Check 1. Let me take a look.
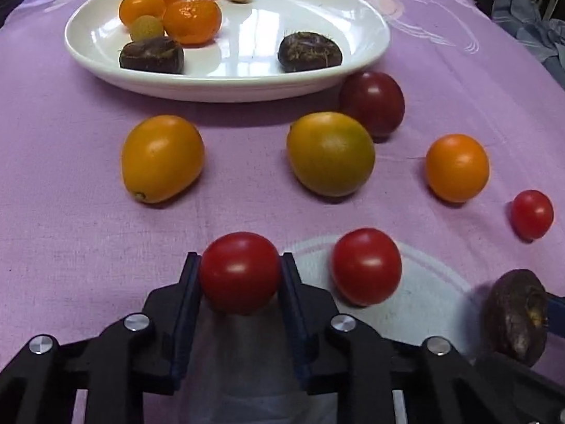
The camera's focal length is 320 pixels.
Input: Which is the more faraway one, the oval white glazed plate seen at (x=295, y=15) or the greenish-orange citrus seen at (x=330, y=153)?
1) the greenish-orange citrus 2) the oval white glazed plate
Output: 2)
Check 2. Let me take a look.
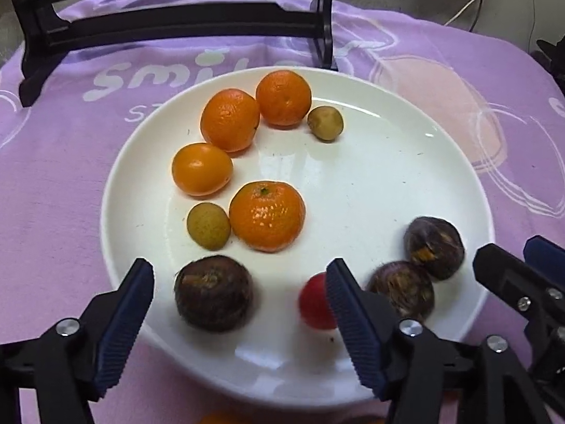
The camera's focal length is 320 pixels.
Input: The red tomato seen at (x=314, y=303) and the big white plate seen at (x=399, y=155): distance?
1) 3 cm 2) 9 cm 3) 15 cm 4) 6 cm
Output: 3)
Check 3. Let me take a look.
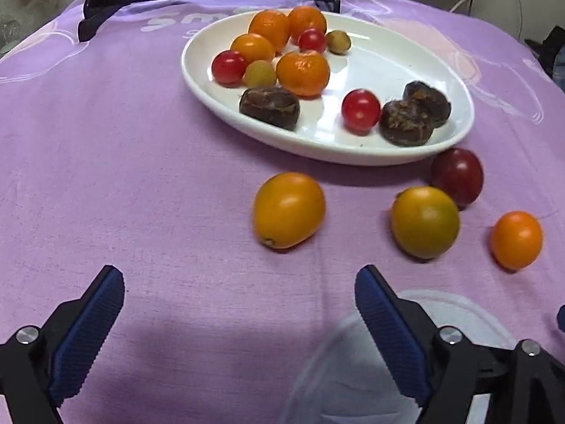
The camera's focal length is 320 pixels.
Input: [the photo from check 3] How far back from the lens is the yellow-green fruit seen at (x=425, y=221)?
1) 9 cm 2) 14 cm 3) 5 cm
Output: 2)
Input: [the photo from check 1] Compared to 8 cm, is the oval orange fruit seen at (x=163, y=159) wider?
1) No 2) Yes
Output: 1)
